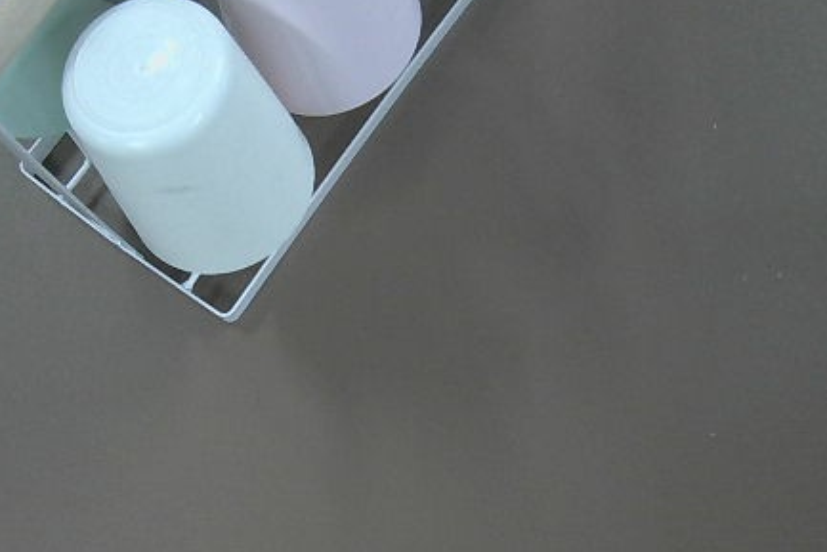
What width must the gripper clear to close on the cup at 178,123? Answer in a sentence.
The cup at 178,123 has a width of 2.4 inches.
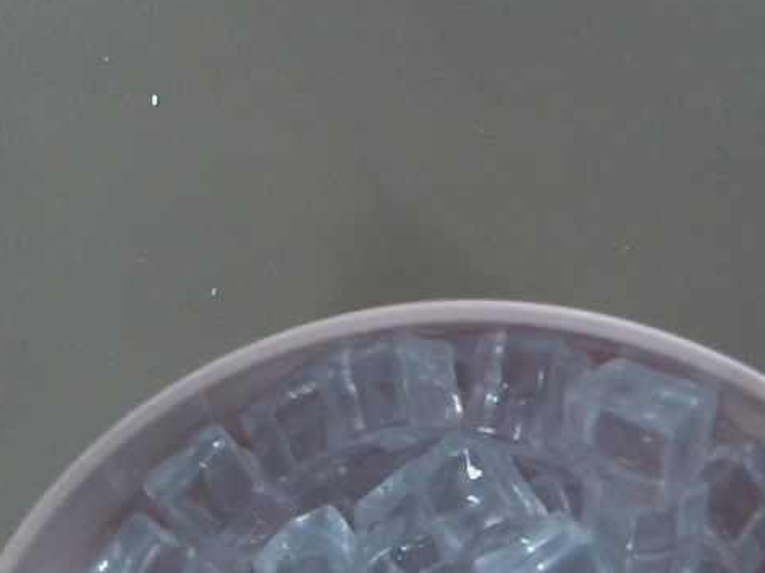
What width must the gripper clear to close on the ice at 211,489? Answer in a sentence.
The ice at 211,489 has a width of 1.1 inches.
